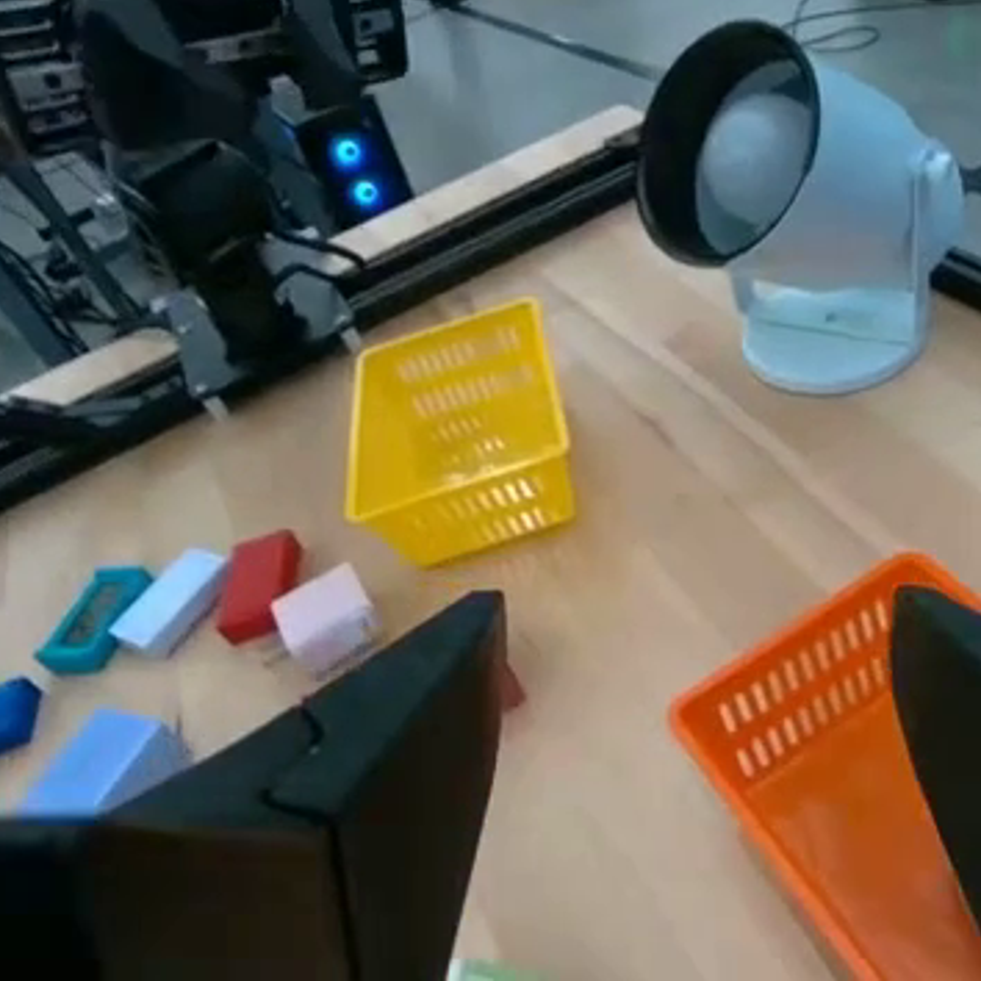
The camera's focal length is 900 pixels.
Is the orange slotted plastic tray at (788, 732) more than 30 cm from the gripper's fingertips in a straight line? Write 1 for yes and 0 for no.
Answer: 0
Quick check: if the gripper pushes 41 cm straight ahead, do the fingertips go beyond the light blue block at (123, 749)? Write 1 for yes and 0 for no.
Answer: 1
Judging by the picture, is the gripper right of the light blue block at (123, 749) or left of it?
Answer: Right.
